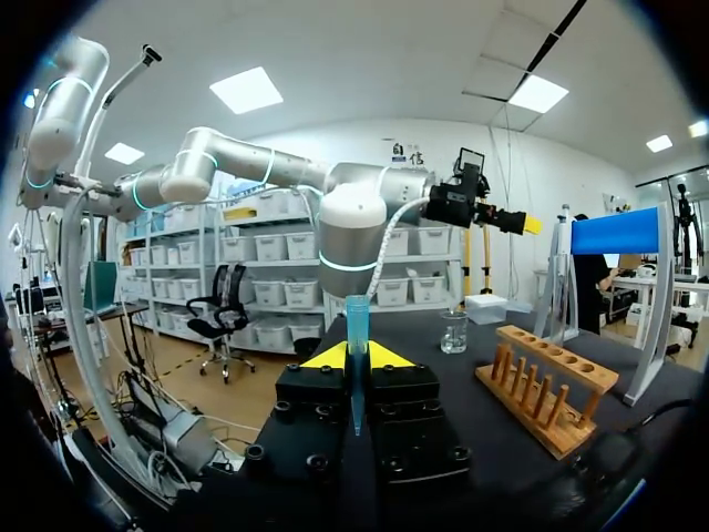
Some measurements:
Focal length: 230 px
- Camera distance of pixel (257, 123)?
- 92.1 in
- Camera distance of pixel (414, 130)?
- 95.9 in
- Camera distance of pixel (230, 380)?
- 59.4 in
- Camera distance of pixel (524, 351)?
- 14.6 in
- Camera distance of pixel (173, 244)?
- 100.2 in
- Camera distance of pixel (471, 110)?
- 83.0 in
